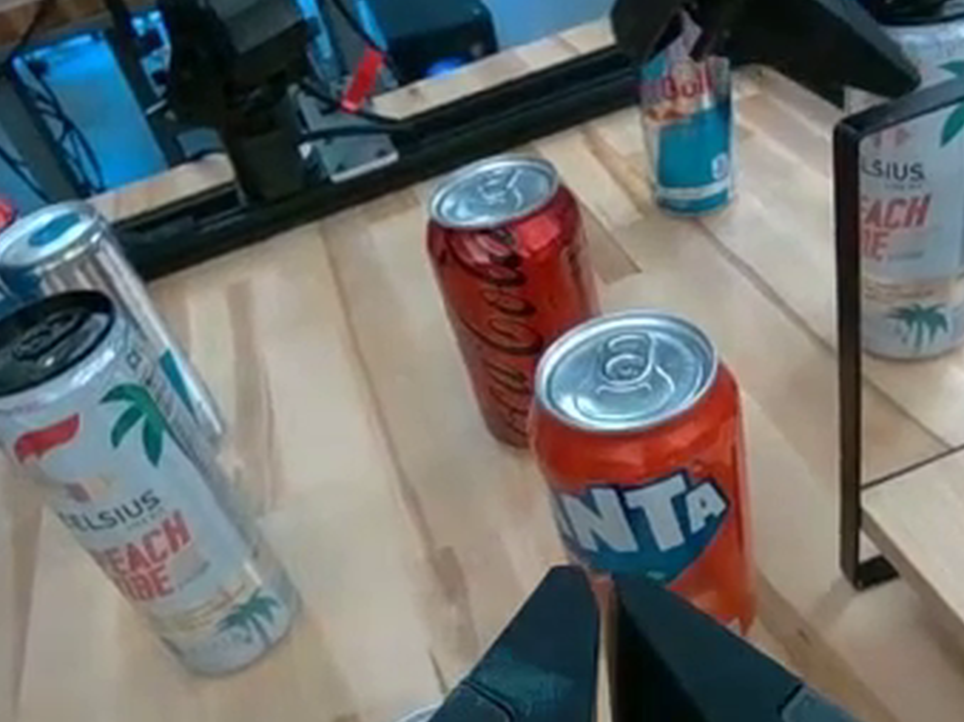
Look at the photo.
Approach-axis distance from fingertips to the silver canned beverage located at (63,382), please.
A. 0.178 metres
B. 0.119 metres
A.

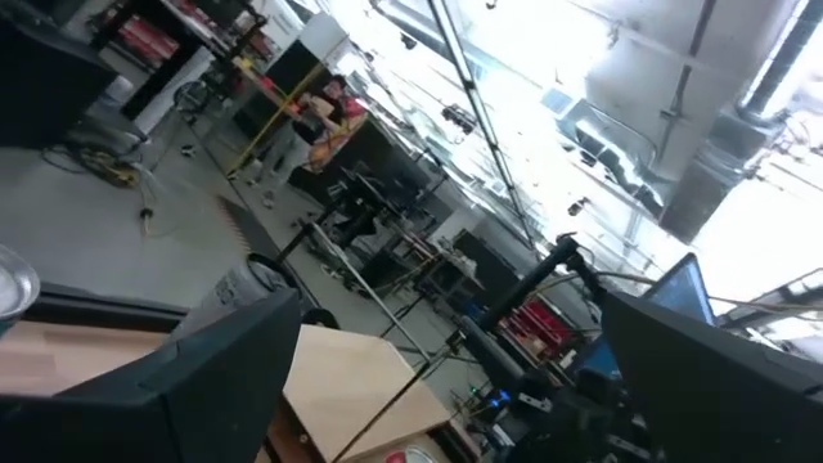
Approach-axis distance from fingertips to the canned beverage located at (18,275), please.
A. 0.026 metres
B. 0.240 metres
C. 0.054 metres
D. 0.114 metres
C.

